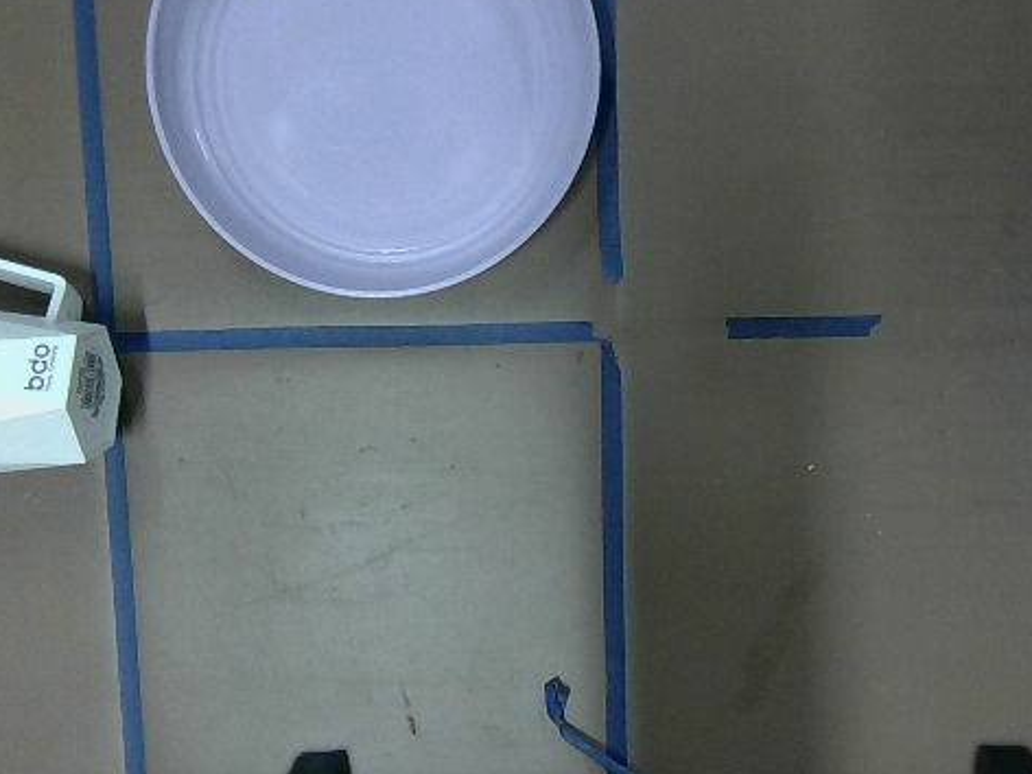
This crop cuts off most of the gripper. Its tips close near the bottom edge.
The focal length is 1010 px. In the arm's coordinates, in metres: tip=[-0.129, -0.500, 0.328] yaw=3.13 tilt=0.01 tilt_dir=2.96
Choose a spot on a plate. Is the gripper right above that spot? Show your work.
Plate: pixel (372, 36)
Going straight down, the gripper lands at: (606, 439)
Offset right in the picture ≈ -0.106 m
Offset up in the picture ≈ 0.189 m
Picture right, in the arm's axes = (cos(yaw), sin(yaw)) = (cos(3.13), sin(3.13)) = (-1.000, 0.012)
Picture up, in the arm's axes = (-sin(yaw), cos(yaw)) = (-0.012, -1.000)
Move = offset right × picture right + offset up × picture up = -0.106 × (-1.000, 0.012) + 0.189 × (-0.012, -1.000) = (0.104, -0.190) m
Goal = tip + move = (-0.129, -0.500) + (0.104, -0.190) = (-0.025, -0.690) m
Length of the move = √(0.104² + (-0.190)²) = 0.217 m
Lined up (within 0.02 m)? 0.217 ≥ 0.02, so no
